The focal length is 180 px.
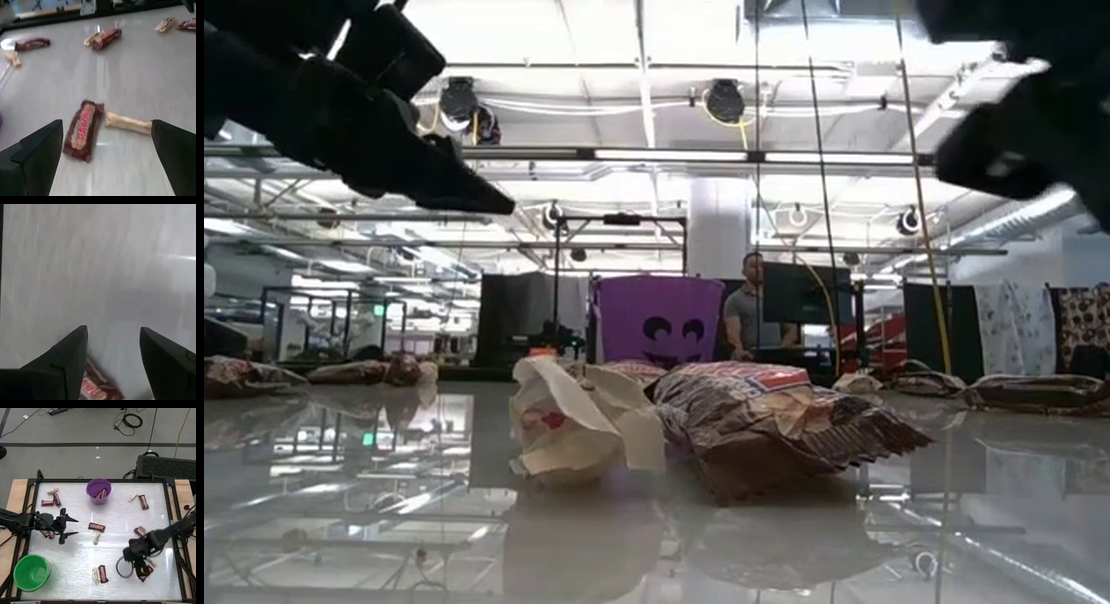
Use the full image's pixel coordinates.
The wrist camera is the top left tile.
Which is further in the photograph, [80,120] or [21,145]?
[80,120]

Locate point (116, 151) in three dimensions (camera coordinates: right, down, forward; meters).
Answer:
(0.024, 0.072, 0.237)

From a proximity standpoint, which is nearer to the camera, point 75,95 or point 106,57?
point 75,95

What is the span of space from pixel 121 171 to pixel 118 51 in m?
0.277

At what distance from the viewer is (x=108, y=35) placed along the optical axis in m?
0.429

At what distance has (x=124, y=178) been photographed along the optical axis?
0.691ft

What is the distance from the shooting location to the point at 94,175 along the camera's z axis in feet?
0.714

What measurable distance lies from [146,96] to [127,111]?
0.047m

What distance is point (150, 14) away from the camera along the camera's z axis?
53.5 cm

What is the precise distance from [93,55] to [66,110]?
0.171 meters

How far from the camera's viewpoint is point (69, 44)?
1.541 ft

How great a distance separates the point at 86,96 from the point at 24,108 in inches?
4.65

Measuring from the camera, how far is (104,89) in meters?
0.327

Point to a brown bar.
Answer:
[83, 129]

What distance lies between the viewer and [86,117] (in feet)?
0.832

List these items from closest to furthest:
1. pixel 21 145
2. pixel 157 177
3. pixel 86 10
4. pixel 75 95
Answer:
pixel 21 145
pixel 157 177
pixel 75 95
pixel 86 10

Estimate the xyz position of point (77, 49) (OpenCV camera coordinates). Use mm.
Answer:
(-52, -123, 447)

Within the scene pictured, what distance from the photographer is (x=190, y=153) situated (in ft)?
0.241
